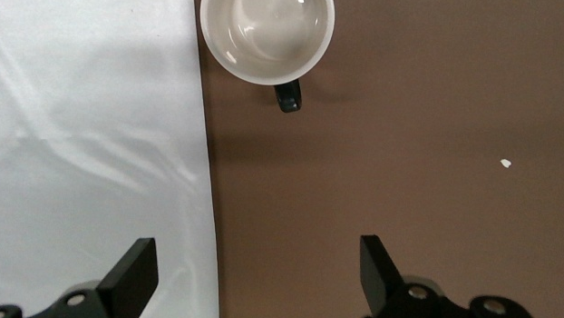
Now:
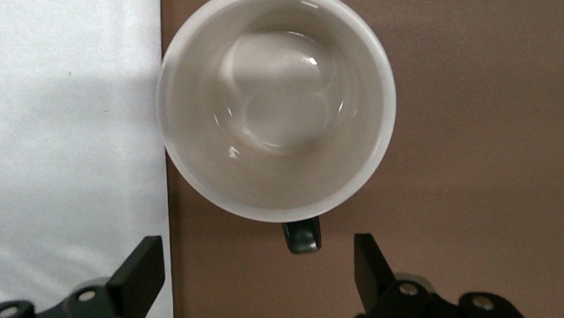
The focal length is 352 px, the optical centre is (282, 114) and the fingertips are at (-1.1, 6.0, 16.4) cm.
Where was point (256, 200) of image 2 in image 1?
[261, 78]
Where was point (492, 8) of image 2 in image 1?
out of view
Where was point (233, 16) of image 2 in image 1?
out of view
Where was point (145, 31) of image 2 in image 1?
out of view
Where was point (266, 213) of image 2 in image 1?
[265, 79]
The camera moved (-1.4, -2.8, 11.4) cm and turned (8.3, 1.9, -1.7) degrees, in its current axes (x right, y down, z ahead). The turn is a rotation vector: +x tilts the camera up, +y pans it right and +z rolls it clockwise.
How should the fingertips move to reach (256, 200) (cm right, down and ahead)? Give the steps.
Same point in image 1: (261, 78)
Lens distortion: small
Corrected for the turn = (261, 78) rotated by (-8.3, -1.9, 1.7) degrees = (250, 128)
Parallax in y = 128 - 200 = -72 px
Pixels from centre = 128 - 114 = 14 px
Depth = (focal length × move down - pixels from centre × move ahead) / parallax = (352 × (-2.8) - 14 × 11.4) / (-72) = (-985.6 - 159.6) / (-72) = -1145.2 / (-72) = 15.9 cm
Right of the camera = (x - centre x) × depth / focal length = (256 - 282) × 15.9 / 352 = -1.2 cm
Down from the camera = (y - centre y) × depth / focal length = (200 - 114) × 15.9 / 352 = 3.9 cm
From the fingertips = (right, down, depth) - fingertips = (-1.2, 3.9, 15.9) - (-1.1, 6.0, 16.4) = (-0.1, -2.1, -0.5) cm
Between the fingers? no
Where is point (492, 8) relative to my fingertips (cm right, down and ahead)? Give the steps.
Same point in image 1: out of view, so can't triangulate
Depth by eye ≈ 20.8 cm
Right of the camera ≈ 12.6 cm
Down from the camera ≈ -6.3 cm
From the fingertips = (right, down, depth) - fingertips = (12.6, -6.3, 20.8) - (-1.1, 6.0, 16.4) = (13.7, -12.3, 4.4) cm
Between the fingers? no
